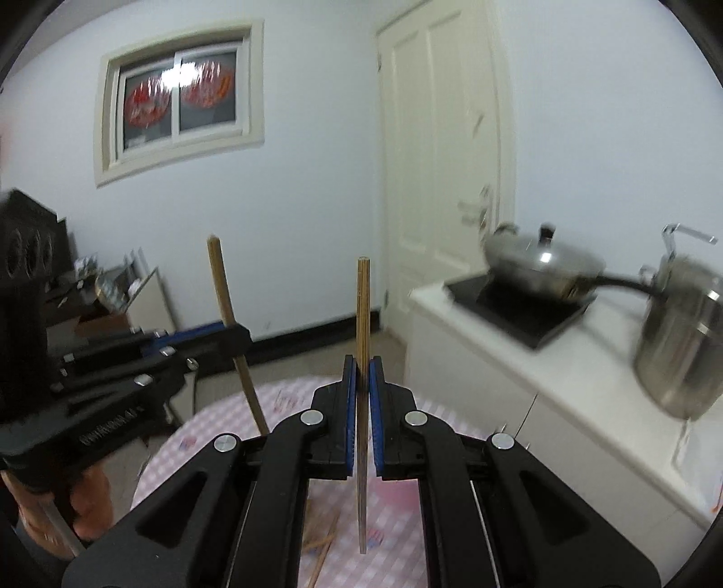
Q1. What distance is pixel (280, 410) from the camera at? Measure in cm.
A1. 43.7 centimeters, roughly.

Q2. what depth is pixel (361, 253) at
Measure in cm.
A2. Somewhere near 176.9 centimeters.

Q3. What's the range from the camera to pixel (498, 287)? Measure in cm.
A3. The camera is 60.0 centimeters from pixel (498, 287).

Q4. From the camera's point of view, is pixel (578, 424) or pixel (462, 366) farther away?
A4. Pixel (462, 366) is further away.

Q5. What distance is pixel (186, 173) from the camera at? Measure in cm.
A5. It's roughly 117.5 centimeters from the lens.

Q6. How far off is pixel (313, 345) from whoever took this picture? Measure in cm.
A6. 180.2 centimeters from the camera.

Q7. What distance separates pixel (361, 253) from pixel (186, 173)? Measure in cm.
A7. Approximately 116.2 centimeters.

Q8. How far do you reckon pixel (280, 410) is from pixel (462, 366)? Measure in cm.
A8. Just about 36.2 centimeters.

